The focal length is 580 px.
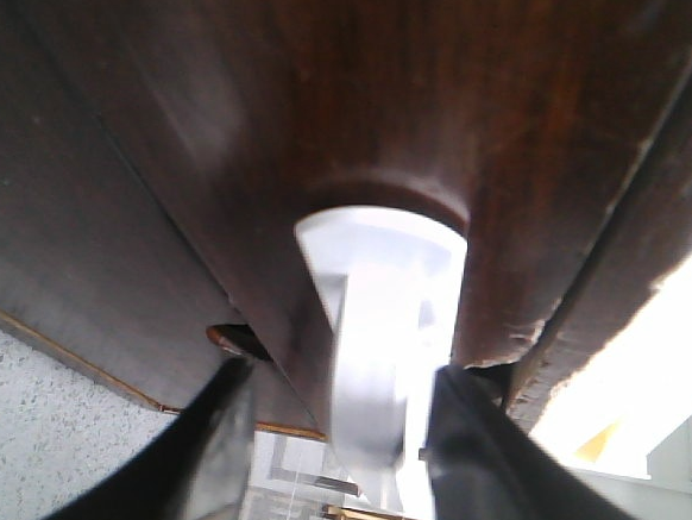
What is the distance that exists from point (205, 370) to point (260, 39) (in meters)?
0.178

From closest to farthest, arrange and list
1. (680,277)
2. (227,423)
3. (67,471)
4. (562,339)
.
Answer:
(227,423)
(680,277)
(562,339)
(67,471)

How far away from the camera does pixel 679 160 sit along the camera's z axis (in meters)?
0.077

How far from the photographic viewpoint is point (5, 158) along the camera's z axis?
0.109m

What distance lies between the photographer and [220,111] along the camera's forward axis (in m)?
0.084

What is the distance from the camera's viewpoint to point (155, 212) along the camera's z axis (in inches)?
4.48

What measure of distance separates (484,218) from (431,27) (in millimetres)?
37

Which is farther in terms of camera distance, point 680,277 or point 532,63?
point 680,277

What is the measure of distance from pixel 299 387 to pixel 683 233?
0.502 ft

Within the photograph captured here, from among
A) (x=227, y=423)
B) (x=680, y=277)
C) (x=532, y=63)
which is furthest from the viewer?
(x=680, y=277)

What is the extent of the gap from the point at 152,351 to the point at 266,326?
80 millimetres

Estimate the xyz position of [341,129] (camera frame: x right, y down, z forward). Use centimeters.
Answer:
(-0.1, -1.9, 8.2)

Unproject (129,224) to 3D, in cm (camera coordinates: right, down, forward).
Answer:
(-4.5, -0.7, 12.2)

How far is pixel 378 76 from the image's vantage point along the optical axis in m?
0.073

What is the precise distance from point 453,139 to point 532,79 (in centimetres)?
1.4

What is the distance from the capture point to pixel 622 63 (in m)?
0.065

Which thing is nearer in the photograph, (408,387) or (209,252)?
(408,387)

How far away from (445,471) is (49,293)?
0.138 meters

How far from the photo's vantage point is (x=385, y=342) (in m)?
0.098

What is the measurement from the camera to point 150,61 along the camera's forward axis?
3.07 inches

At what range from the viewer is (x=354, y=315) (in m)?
0.099

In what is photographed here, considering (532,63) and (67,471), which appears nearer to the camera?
(532,63)

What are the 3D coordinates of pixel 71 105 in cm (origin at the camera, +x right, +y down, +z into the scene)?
(-4.2, -2.4, 8.9)
